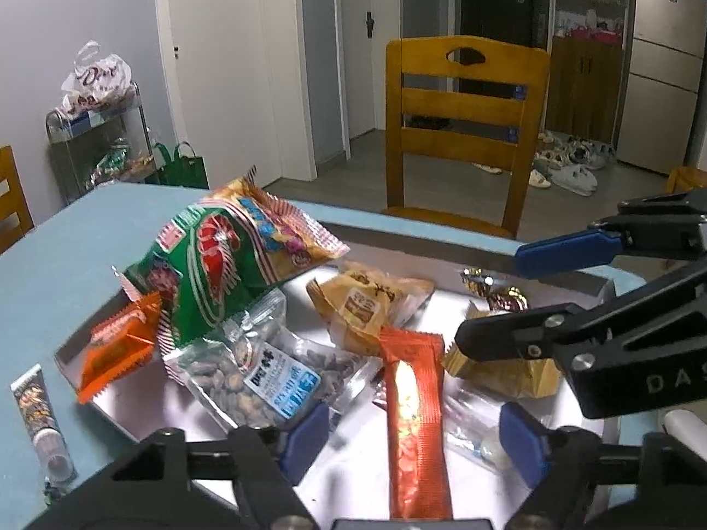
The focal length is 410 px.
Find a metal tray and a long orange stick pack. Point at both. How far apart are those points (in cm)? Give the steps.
Metal tray: at (474, 258), depth ≈ 25.0 cm
Long orange stick pack: at (416, 422), depth ≈ 15.7 cm
Difference across the image ≈ 8.5 cm
Depth difference = 25.0 - 15.7 = 9.3 cm
Distance = √(difference across the image² + depth difference²) = √(8.5² + 9.3²) = 12.6 cm
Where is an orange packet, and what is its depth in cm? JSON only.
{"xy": [116, 351], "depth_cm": 16.5}
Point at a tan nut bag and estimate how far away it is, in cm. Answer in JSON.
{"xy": [367, 307], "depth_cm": 20.5}
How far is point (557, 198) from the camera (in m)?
2.171
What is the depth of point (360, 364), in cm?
19.6
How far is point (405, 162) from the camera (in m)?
2.670
